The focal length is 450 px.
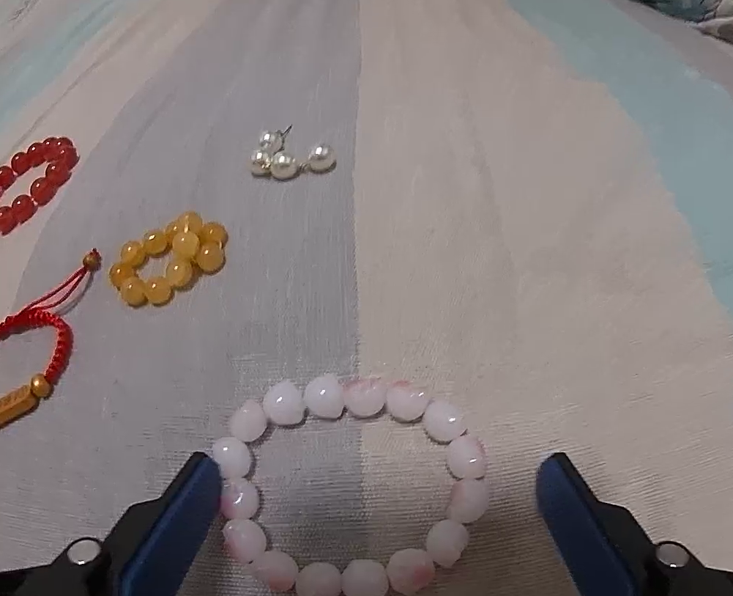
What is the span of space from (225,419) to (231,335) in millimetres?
28

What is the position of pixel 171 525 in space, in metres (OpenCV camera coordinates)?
(-0.040, 0.045, 0.077)

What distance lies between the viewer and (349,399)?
0.123 m

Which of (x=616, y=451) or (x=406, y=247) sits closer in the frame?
(x=616, y=451)

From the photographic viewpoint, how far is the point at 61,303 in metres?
0.149

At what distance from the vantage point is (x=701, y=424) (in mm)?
113

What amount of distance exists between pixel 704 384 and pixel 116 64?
0.428m

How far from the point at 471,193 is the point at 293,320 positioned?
3.38 inches

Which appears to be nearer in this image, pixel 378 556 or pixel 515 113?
pixel 378 556

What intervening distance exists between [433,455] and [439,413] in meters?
0.012

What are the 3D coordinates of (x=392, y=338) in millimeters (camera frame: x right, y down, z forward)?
(8, 12, 137)

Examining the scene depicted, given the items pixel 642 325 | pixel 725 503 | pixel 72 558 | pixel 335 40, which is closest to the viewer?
pixel 72 558

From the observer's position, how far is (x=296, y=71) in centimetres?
24.4

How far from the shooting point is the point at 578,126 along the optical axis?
20.2 centimetres

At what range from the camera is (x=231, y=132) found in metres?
0.205

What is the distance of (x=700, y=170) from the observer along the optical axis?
0.609 feet

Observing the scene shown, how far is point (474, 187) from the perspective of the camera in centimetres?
17.4

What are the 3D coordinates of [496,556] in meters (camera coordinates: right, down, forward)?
(0.034, 0.066, 0.099)

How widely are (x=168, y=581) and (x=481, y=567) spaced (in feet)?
0.250

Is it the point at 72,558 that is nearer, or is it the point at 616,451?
the point at 72,558

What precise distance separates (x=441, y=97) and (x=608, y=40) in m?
0.214

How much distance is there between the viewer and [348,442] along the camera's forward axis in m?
0.119

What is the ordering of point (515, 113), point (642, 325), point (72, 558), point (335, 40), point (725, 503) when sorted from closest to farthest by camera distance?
point (72, 558)
point (725, 503)
point (642, 325)
point (515, 113)
point (335, 40)
